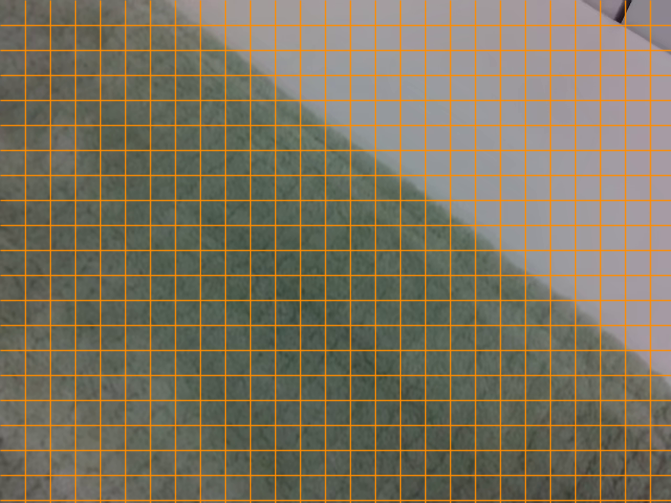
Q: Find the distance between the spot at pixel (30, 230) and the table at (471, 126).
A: about 17.0 centimeters
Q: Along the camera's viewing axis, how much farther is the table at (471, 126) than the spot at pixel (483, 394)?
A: about 6.2 centimeters
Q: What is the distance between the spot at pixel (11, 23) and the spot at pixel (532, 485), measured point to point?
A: about 26.8 centimeters
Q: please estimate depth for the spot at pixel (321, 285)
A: about 21.4 centimeters
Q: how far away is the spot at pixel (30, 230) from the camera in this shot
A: about 22.1 centimeters
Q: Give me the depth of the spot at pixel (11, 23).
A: about 27.0 centimeters
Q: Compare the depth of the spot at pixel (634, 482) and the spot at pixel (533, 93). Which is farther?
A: the spot at pixel (533, 93)
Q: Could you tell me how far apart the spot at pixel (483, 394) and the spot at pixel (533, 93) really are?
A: about 13.7 centimeters
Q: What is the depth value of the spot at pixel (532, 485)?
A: about 18.5 centimeters
